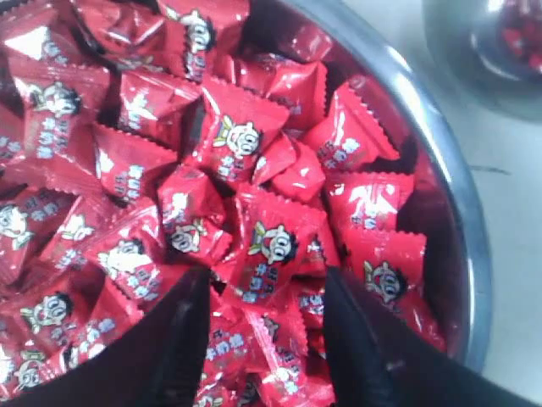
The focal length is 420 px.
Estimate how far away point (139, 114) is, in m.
0.142
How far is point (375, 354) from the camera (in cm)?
7.5
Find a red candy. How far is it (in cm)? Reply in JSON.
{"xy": [241, 122], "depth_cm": 13.5}
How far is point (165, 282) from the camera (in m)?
0.146
